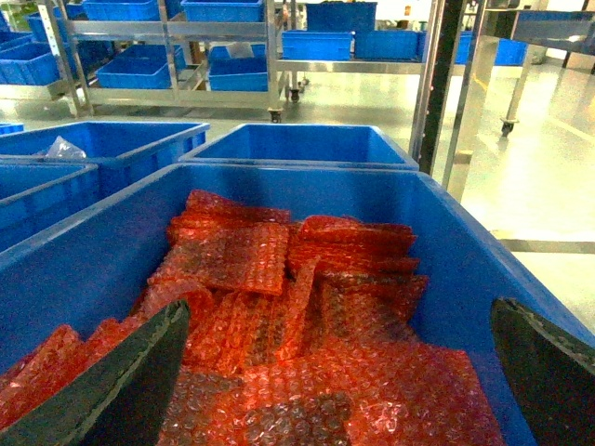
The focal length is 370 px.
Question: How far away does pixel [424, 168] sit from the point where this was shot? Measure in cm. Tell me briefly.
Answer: The camera is 79.1 centimeters from pixel [424, 168].

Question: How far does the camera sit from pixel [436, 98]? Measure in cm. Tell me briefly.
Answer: It's roughly 72.0 centimeters from the lens.

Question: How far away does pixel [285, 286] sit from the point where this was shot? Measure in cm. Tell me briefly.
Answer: Roughly 37.7 centimeters.

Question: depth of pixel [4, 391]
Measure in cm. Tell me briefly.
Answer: 21.2 centimeters or so.

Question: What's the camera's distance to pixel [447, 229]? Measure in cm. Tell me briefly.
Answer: Around 35.3 centimeters.

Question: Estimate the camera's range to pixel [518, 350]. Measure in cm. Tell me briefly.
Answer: Around 8.9 centimeters.

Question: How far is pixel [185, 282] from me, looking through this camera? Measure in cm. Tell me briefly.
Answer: Around 35.3 centimeters.

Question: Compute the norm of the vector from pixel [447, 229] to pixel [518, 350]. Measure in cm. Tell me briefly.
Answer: Approximately 27.9 centimeters.

